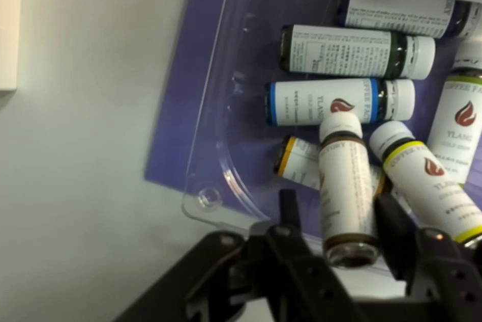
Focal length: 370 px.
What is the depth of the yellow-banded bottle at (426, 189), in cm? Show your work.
True size: about 2.4 cm
Opposite edges: (408, 205), (448, 171)
Size in the image = sqrt((448 - 408)^2 + (205 - 171)^2) = 52 px
Depth = focal length * true size / size in the image = 370 * 2.4 / 52 = 17.1 cm
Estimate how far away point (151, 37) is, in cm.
22.7
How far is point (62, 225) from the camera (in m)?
0.25
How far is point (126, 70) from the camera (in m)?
0.23
